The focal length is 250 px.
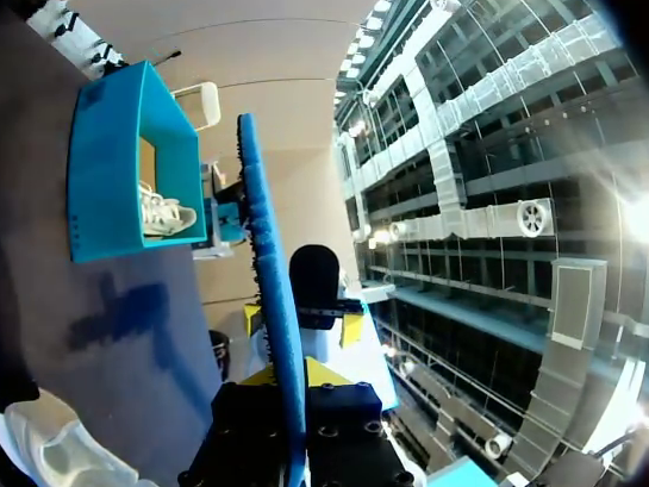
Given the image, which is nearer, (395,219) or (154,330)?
(154,330)

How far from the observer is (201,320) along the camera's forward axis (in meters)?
0.85

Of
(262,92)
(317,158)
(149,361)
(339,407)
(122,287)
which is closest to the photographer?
(339,407)

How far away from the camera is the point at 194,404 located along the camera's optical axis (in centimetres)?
55.8

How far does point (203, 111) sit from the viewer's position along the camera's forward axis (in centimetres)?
186.6

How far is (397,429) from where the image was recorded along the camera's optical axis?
6.48 m

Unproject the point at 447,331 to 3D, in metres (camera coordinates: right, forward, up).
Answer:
(3.191, 5.640, -2.172)

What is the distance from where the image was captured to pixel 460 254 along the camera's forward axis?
17.673 feet

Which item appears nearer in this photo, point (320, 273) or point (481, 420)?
point (320, 273)

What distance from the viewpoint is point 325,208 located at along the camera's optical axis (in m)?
2.58

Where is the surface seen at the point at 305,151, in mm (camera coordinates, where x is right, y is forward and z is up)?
(-196, 2679, 1024)

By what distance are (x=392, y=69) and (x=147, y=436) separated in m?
7.36

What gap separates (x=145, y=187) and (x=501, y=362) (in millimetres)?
6151

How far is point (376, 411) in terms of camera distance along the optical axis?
6.8cm

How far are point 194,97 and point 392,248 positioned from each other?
653.2 centimetres

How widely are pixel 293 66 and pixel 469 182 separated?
4400 millimetres

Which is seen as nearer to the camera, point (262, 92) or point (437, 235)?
point (262, 92)

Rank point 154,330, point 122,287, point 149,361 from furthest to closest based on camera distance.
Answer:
point 154,330 → point 149,361 → point 122,287

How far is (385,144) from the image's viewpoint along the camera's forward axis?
672.1cm

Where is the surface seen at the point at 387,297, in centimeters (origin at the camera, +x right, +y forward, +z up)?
(182.6, 697.0, -150.7)

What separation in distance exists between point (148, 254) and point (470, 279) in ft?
19.90

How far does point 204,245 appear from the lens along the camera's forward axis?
1.78 m

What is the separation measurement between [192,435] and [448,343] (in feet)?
21.50
